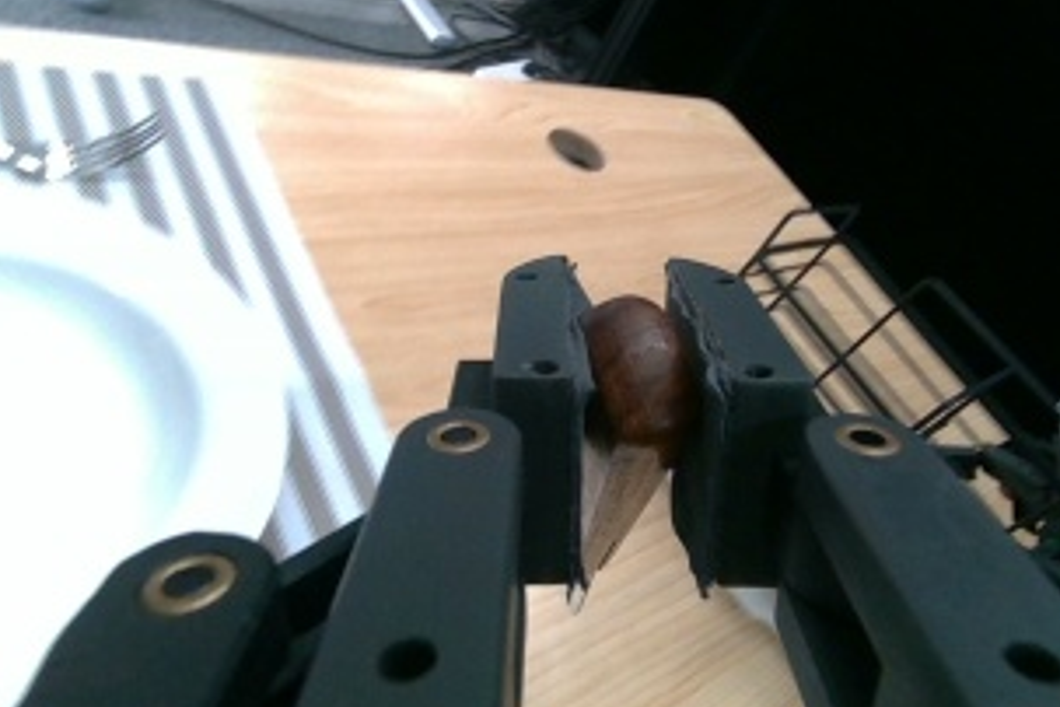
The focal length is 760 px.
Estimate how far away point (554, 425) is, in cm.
8.4
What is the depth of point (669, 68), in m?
1.841
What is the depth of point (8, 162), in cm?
34.4
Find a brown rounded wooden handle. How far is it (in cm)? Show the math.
Position in the image: (638, 355)
Edges: (628, 299), (662, 460)
Size in the image = √((662 − 628)² + (460 − 299)²) = 165 px
Physical size ≈ 2.2 cm
Depth = focal length × physical size ÷ size in the image = 760 × 2.2 ÷ 165 = 10.1 cm
